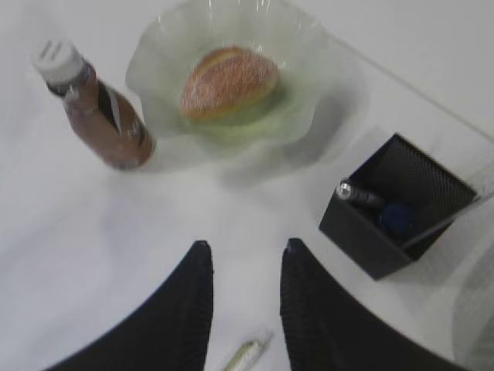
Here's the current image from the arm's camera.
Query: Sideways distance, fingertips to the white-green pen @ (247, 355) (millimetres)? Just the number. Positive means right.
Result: 4
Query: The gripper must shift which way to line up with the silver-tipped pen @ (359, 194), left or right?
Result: right
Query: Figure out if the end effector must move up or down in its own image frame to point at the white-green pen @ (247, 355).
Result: down
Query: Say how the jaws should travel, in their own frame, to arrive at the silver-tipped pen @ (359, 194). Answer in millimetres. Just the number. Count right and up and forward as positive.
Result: [86, -57, 143]
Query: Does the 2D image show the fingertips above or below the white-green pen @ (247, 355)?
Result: above
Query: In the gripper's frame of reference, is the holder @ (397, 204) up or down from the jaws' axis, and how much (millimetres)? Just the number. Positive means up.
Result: -100
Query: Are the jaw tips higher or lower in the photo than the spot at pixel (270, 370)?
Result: higher
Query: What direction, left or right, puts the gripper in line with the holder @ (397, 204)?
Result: right
